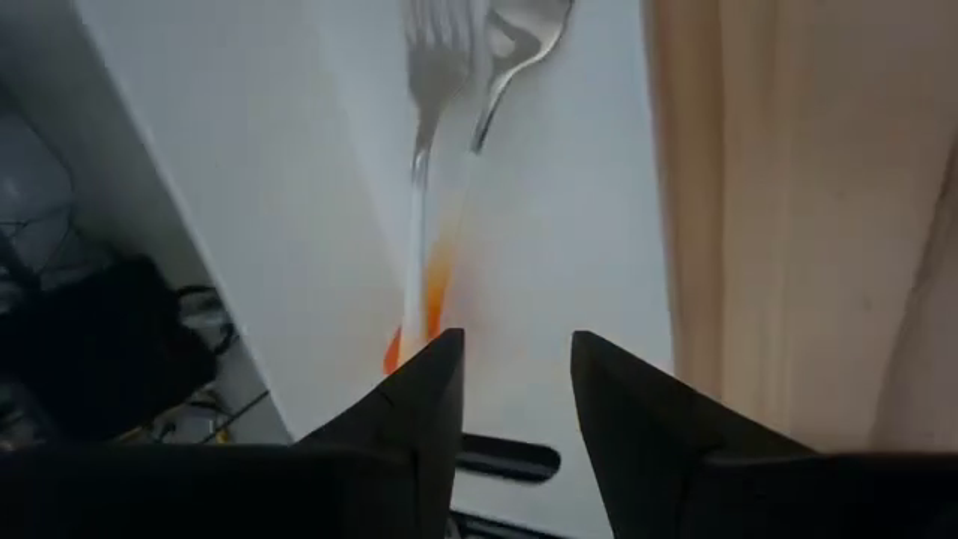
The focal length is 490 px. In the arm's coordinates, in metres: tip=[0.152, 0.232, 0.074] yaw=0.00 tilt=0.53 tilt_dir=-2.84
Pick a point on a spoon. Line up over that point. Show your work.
Spoon: pixel (527, 45)
Where the gripper would land: (626, 226)
Gap right in the image ≈ -0.040 m
Gap up in the image ≈ 0.059 m
Image right, in the arm's axes = (cos(yaw), sin(yaw)) = (cos(0.00), sin(0.00)) = (1.000, 0.000)
Image up, in the arm's axes = (-sin(yaw), cos(yaw)) = (0.000, 1.000)
Move = gap right × image right + gap up × image up = -0.040 × (1.000, 0.000) + 0.059 × (0.000, 1.000) = (-0.040, 0.059) m
Goal = tip + move = (0.152, 0.232) + (-0.040, 0.059) = (0.112, 0.291) m
Distance to move = √((-0.040)² + 0.059²) = 0.071 m
Lined up before the move (within 0.02 m)? 0.071 ≥ 0.02, so no
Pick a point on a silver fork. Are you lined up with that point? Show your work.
Silver fork: pixel (446, 39)
Where the gripper would land: (626, 226)
Gap right in the image ≈ -0.070 m
Gap up in the image ≈ 0.060 m
Image right, in the arm's axes = (cos(yaw), sin(yaw)) = (cos(0.00), sin(0.00)) = (1.000, 0.000)
Image up, in the arm's axes = (-sin(yaw), cos(yaw)) = (0.000, 1.000)
Move = gap right × image right + gap up × image up = -0.070 × (1.000, 0.000) + 0.060 × (0.000, 1.000) = (-0.070, 0.060) m
Goal = tip + move = (0.152, 0.232) + (-0.070, 0.060) = (0.082, 0.292) m
Distance to move = √((-0.070)² + 0.060²) = 0.092 m
Lined up (within 0.02 m)? 0.092 ≥ 0.02, so no
